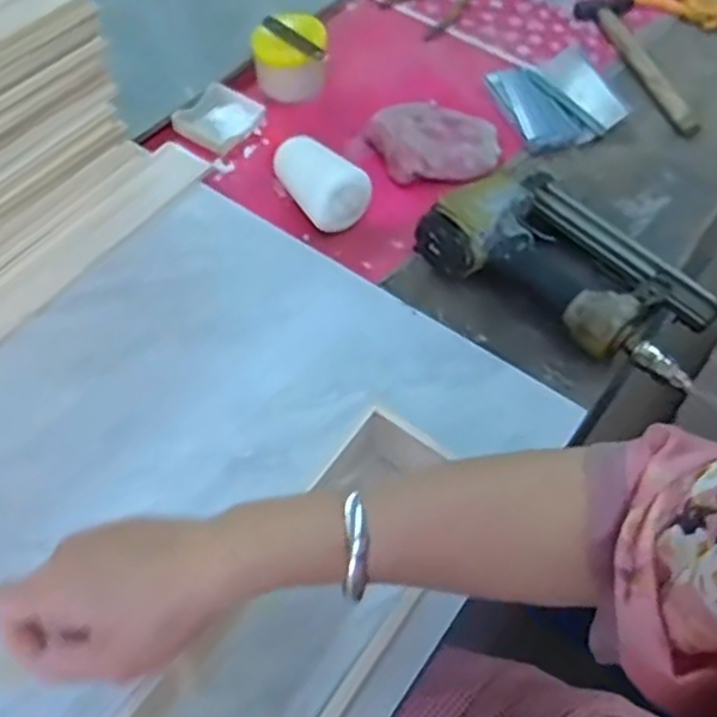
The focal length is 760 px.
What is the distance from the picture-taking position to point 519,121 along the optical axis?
814mm

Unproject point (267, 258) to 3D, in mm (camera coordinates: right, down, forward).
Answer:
(-80, -87, 661)

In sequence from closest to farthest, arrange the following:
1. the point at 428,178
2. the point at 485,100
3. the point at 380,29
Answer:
the point at 428,178 → the point at 485,100 → the point at 380,29

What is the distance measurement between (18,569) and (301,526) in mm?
256

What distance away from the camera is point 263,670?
0.498m

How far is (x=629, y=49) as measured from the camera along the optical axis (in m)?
0.904

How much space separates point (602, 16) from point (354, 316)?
1.863ft

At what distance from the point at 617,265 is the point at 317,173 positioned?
11.26 inches

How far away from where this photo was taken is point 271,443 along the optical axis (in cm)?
57.2

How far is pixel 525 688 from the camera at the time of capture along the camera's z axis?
544 mm

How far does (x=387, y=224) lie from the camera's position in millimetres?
731

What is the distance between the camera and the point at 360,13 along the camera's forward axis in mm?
937

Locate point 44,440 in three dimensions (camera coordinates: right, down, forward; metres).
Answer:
(-0.236, 0.061, 0.571)

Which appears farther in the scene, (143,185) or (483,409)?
(143,185)

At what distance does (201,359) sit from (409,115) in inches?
14.63

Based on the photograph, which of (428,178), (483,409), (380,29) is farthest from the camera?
(380,29)

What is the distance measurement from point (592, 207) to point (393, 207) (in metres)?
0.190

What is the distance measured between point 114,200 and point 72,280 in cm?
10.4

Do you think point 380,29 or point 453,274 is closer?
point 453,274

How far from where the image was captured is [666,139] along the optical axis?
81.9cm

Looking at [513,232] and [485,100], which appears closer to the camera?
[513,232]

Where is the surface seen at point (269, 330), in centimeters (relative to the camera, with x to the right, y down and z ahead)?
(-7.2, -2.3, 61.3)

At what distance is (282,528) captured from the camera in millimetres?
374
